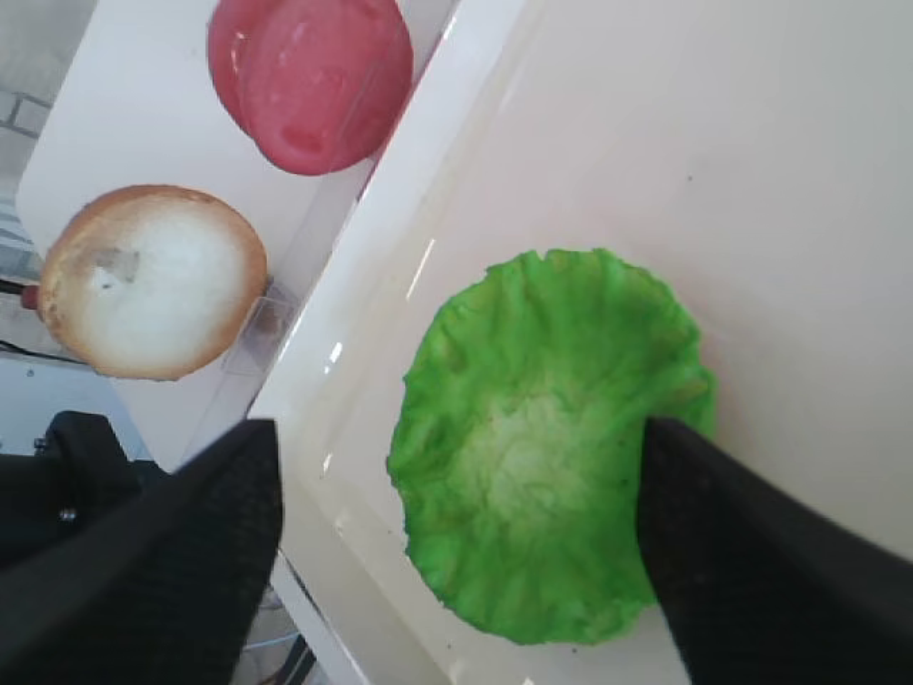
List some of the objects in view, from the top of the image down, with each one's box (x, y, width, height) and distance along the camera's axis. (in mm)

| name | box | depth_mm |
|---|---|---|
| red toy tomato slice | [240, 0, 174, 176] | 281 |
| white plastic tray | [253, 0, 660, 685] | 212 |
| red toy tomato slice | [207, 0, 74, 133] | 266 |
| white plastic tray | [16, 0, 440, 471] | 511 |

